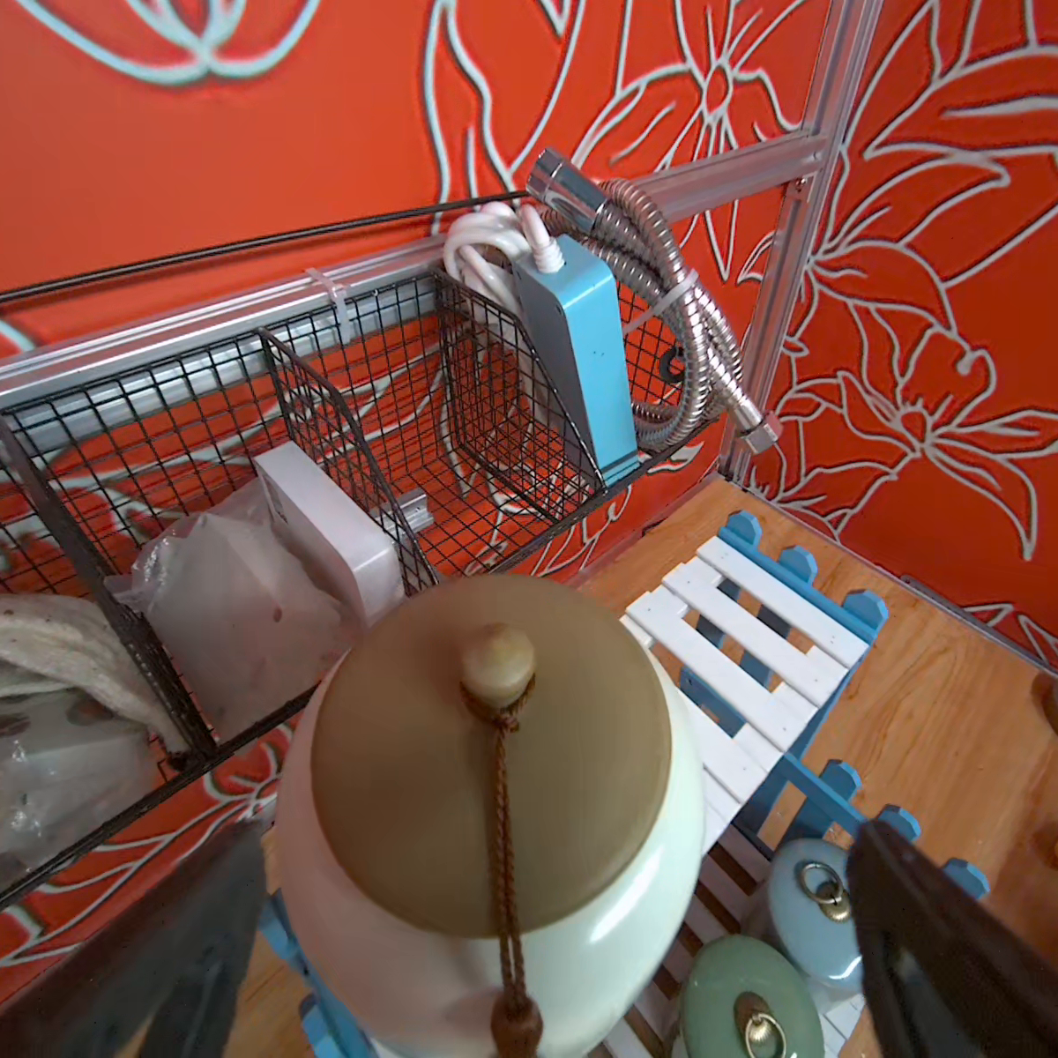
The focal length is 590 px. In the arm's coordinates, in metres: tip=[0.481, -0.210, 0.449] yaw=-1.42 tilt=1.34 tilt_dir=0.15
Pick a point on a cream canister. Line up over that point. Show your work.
Cream canister: at (478, 828)
Going straight down, the gripper lands at: (547, 970)
Offset right in the picture ≈ -0.017 m
Offset up in the picture ≈ 0.022 m
Picture right, in the arm's axes = (cos(yaw), sin(yaw)) = (cos(-1.42), sin(-1.42)) = (0.150, -0.989)
Picture up, in the arm's axes = (-sin(yaw), cos(yaw)) = (0.989, 0.150)
Move = offset right · picture right + offset up · picture up = -0.017 · (0.150, -0.989) + 0.022 · (0.989, 0.150) = (0.019, 0.020) m
Target = tip + move = (0.481, -0.210) + (0.019, 0.020) = (0.500, -0.190) m
Distance to move = √(0.019² + 0.020²) = 0.028 m
Lined up before the move (within 0.02 m)? 0.028 ≥ 0.02, so no
